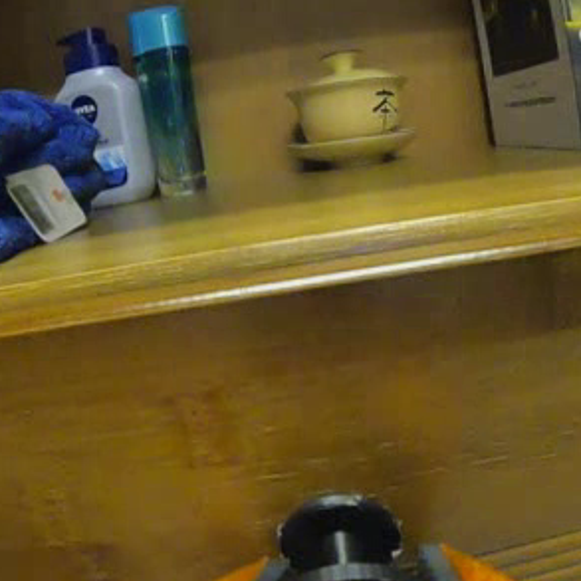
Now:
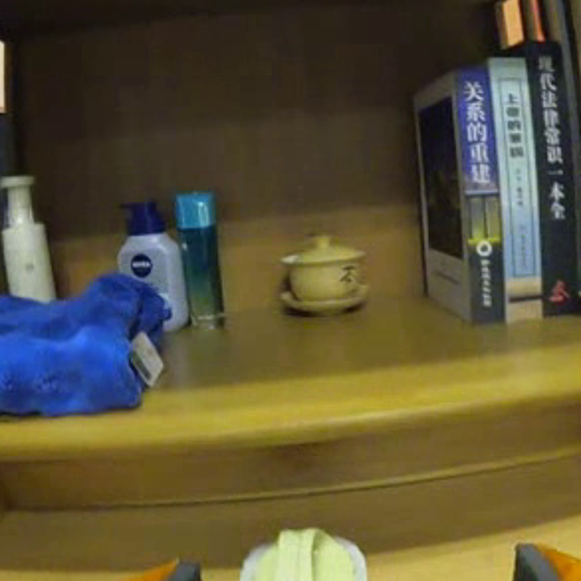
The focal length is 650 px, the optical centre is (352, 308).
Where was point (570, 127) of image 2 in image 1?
out of view
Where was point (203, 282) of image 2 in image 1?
[174, 132]
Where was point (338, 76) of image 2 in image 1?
out of view
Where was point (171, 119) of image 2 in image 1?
out of view
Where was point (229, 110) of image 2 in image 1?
out of view
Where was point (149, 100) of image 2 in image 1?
out of view
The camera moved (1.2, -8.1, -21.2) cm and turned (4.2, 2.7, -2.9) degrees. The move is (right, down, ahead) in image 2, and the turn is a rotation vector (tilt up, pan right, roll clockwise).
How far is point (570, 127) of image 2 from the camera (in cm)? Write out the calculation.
Same point in image 1: out of view, so can't triangulate
Estimated depth: about 52.7 cm
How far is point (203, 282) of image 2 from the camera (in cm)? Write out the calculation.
Same point in image 1: (174, 132)
Lens distortion: too large to triangulate
Estimated depth: about 62.3 cm
